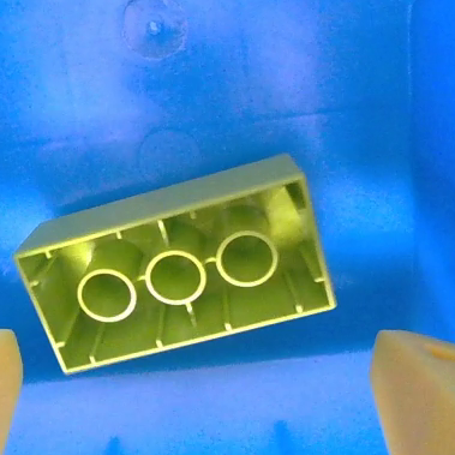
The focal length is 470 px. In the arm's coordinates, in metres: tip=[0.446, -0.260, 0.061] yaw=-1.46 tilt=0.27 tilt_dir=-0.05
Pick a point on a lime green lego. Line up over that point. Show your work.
Lime green lego: pixel (177, 276)
Where the gripper would land: (190, 304)
Gap right in the picture ≈ -0.002 m
Gap up in the picture ≈ 0.005 m
Picture right, in the arm's axes = (cos(yaw), sin(yaw)) = (cos(-1.46), sin(-1.46)) = (0.111, -0.994)
Picture up, in the arm's axes = (-sin(yaw), cos(yaw)) = (0.994, 0.111)
Move = gap right × picture right + gap up × picture up = -0.002 × (0.111, -0.994) + 0.005 × (0.994, 0.111) = (0.005, 0.003) m
Goal = tip + move = (0.446, -0.260) + (0.005, 0.003) = (0.451, -0.257) m
Distance to move = √(0.005² + 0.003²) = 0.006 m
Lined up already (within 0.02 m)? 0.006 < 0.02, so yes
